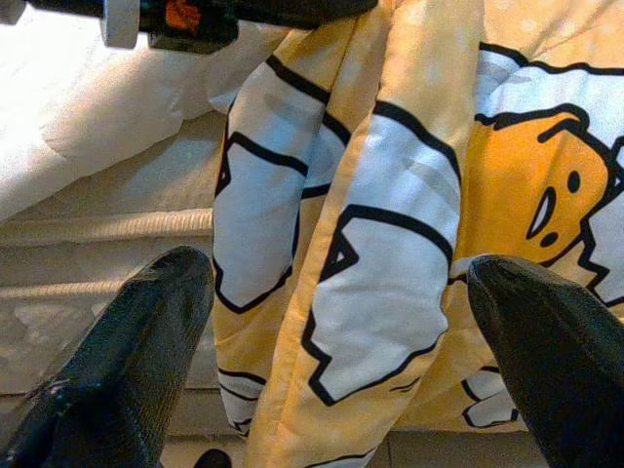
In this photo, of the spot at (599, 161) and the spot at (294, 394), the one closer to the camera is the spot at (294, 394).
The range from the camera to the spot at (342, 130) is nineteen centimetres.
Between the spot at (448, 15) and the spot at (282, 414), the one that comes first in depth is the spot at (448, 15).
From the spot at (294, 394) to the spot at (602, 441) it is fifteen centimetres.
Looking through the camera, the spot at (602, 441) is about six centimetres away.
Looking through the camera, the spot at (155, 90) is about twenty-five centimetres away.
